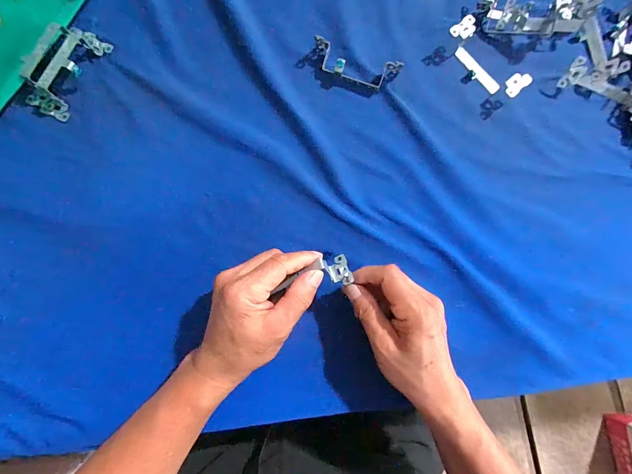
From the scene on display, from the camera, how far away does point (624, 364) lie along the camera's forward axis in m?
0.338

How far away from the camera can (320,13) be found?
1.263 ft

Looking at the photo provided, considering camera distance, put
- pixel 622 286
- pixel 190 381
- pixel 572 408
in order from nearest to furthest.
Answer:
pixel 190 381, pixel 622 286, pixel 572 408

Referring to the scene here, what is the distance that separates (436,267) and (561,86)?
265 mm

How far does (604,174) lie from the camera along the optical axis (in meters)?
0.370

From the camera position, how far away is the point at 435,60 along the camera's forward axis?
15.23 inches

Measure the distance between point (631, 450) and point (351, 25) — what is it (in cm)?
119.8

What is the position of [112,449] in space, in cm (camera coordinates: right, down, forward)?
(-16.1, 16.9, 25.1)

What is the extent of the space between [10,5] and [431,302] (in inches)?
19.59

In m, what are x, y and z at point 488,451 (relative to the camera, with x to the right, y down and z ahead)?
(0.148, 0.183, 0.270)

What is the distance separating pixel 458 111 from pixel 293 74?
19.9 centimetres

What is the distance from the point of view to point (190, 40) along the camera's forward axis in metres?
0.373

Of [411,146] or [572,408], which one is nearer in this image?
[411,146]

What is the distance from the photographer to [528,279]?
35.4cm

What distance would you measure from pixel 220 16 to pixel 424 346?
1.374 ft

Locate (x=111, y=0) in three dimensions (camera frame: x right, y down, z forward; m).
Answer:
(-0.243, -0.282, 0.378)

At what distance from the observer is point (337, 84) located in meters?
0.373

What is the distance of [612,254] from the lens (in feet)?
1.144

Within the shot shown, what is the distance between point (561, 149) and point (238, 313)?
0.401m

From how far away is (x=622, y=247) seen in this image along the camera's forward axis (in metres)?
0.348

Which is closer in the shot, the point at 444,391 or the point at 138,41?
the point at 444,391

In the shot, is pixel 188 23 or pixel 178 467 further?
pixel 188 23

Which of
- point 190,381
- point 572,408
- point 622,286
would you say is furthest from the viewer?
point 572,408
